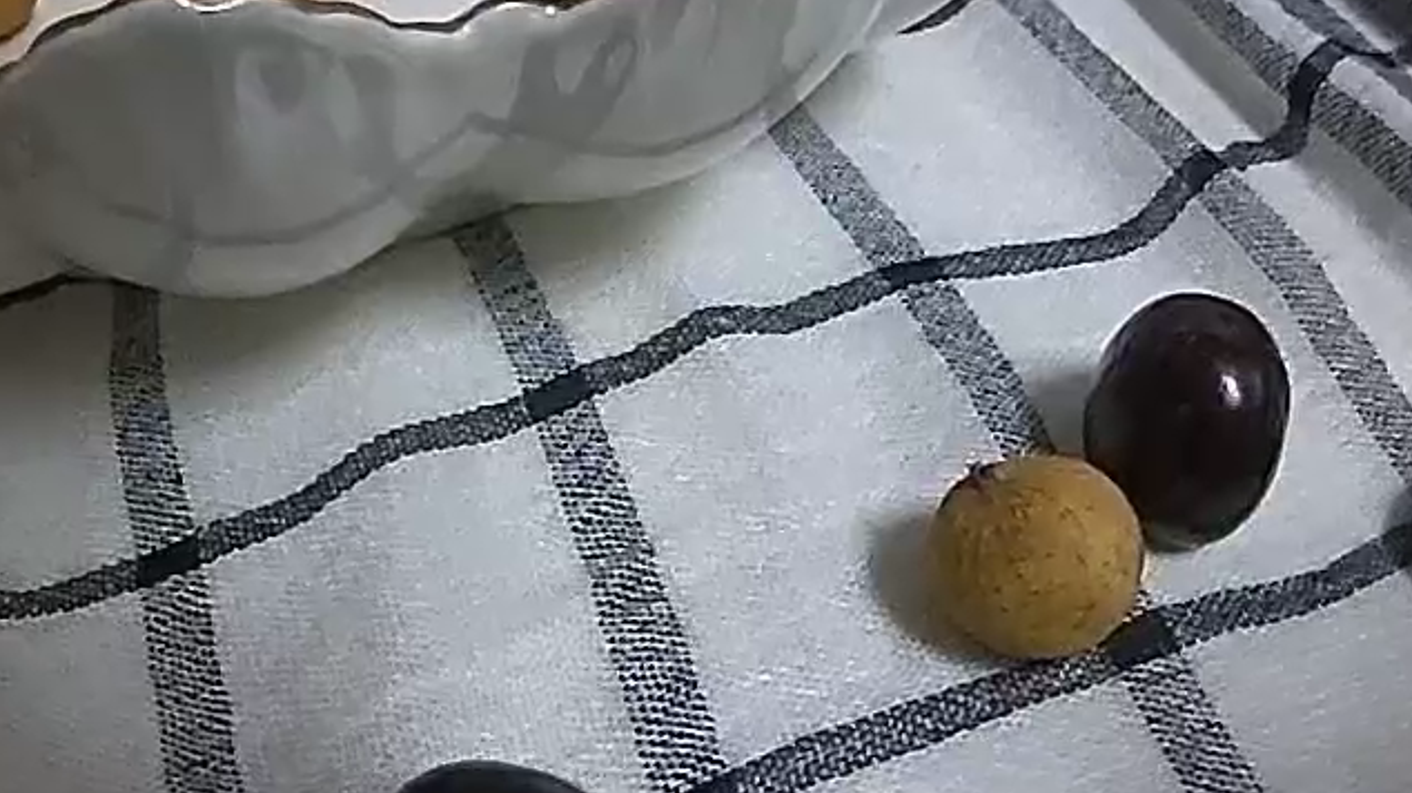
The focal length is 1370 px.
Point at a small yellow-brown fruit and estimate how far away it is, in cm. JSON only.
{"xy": [1036, 544], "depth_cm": 13.2}
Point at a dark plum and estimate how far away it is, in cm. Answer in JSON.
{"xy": [1183, 424], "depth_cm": 14.1}
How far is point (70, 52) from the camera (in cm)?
10.6
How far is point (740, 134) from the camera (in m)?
0.165
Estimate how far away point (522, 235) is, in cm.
19.2
